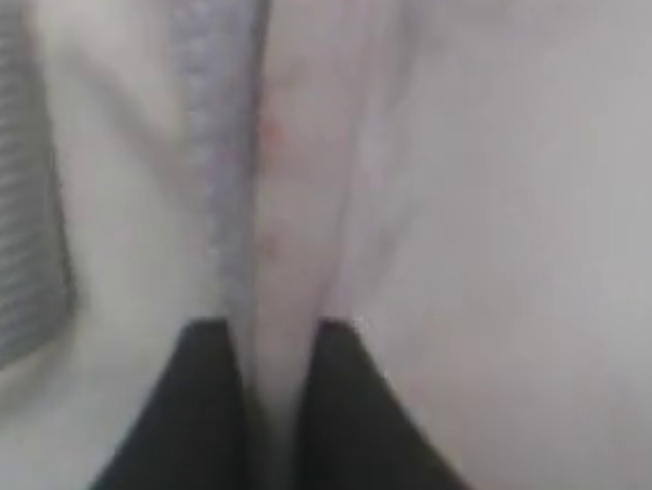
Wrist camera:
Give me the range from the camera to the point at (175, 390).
4 in.

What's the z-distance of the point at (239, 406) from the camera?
4 in.

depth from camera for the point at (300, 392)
4 in.

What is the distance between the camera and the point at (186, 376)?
4 in.

